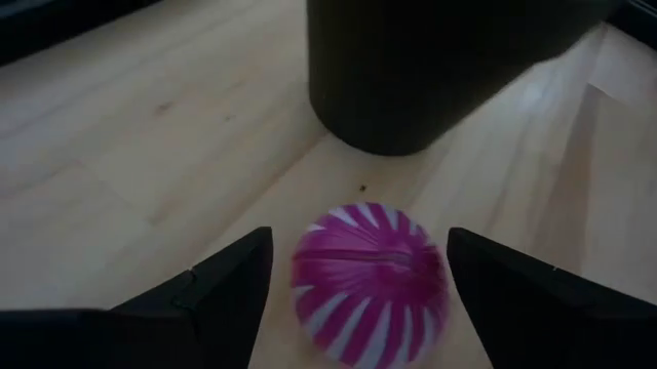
<question>Give the depth of the small purple-and-white striped spiky ball relative to the camera.</question>
<answer>I'd estimate 9.7 cm.</answer>
